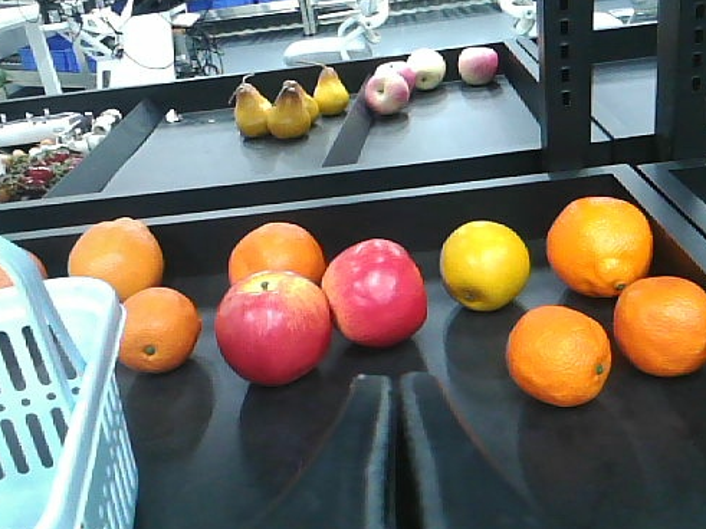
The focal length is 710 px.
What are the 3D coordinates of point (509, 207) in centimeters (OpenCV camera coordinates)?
(17.3, -6.2, 77.9)

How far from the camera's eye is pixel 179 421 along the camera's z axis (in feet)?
1.924

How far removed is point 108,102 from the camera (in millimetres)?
1534

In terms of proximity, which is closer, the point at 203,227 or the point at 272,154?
the point at 203,227

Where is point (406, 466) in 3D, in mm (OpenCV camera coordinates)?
(7, 28, 98)

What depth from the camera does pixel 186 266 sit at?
0.831 meters

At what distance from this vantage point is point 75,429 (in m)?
0.336

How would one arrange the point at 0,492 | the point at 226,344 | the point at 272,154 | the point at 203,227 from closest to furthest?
the point at 0,492, the point at 226,344, the point at 203,227, the point at 272,154

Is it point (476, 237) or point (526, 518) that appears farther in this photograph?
point (476, 237)

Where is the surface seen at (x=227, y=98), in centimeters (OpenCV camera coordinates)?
(-26.7, -35.5, 154.0)

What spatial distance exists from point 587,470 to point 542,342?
0.296ft

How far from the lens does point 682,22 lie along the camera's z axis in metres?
0.707

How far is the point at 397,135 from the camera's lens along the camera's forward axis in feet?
3.957

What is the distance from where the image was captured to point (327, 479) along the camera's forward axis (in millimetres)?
85

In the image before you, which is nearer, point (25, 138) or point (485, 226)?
point (485, 226)

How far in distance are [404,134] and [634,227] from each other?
0.638 m

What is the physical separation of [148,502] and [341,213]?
1.245ft

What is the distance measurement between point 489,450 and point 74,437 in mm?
280

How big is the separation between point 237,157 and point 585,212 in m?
0.724

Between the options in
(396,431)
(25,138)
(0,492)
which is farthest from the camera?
(25,138)

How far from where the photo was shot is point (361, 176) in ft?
2.903

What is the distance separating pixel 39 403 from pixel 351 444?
0.471 m

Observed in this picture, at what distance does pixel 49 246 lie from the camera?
0.821 metres
